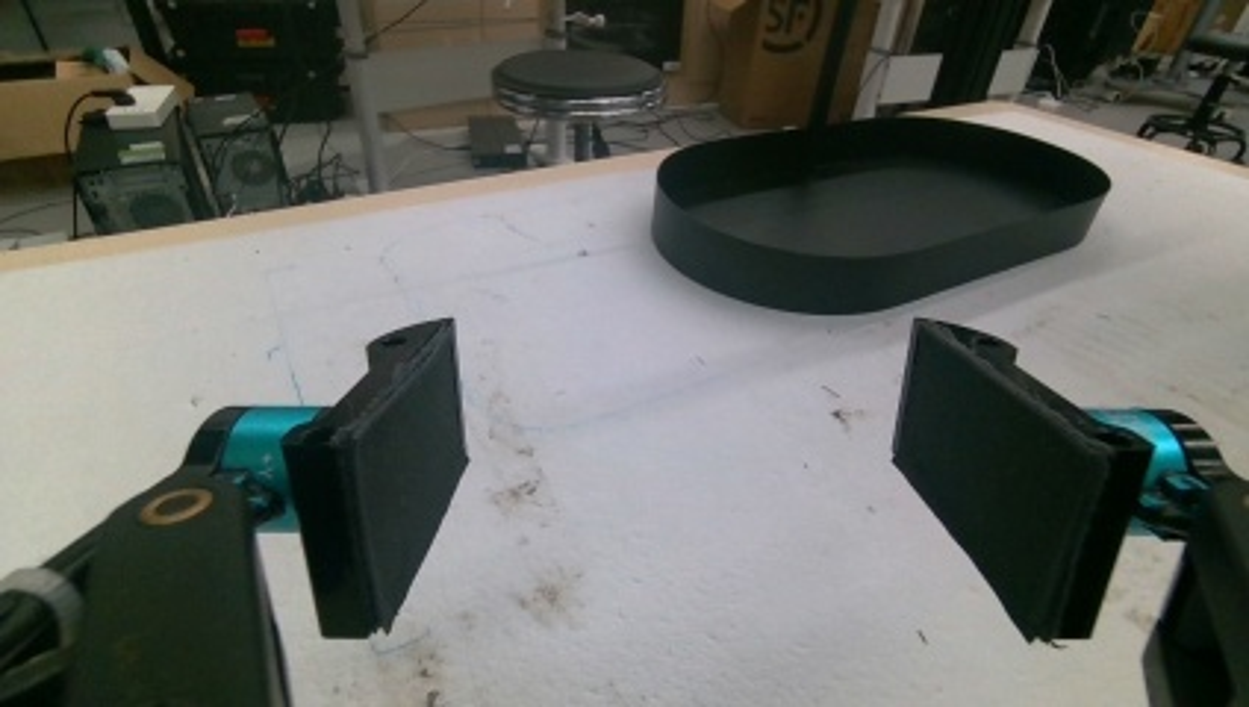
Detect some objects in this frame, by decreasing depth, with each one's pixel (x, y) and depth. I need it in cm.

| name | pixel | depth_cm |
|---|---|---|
| brown cardboard box | [696, 81] | 271.4 |
| brown cardboard box | [773, 48] | 244.8 |
| black computer tower | [287, 54] | 223.4 |
| black computer tower | [243, 166] | 141.3 |
| black computer tower | [128, 181] | 117.3 |
| round black stool | [578, 89] | 107.7 |
| black oval tray | [858, 216] | 39.8 |

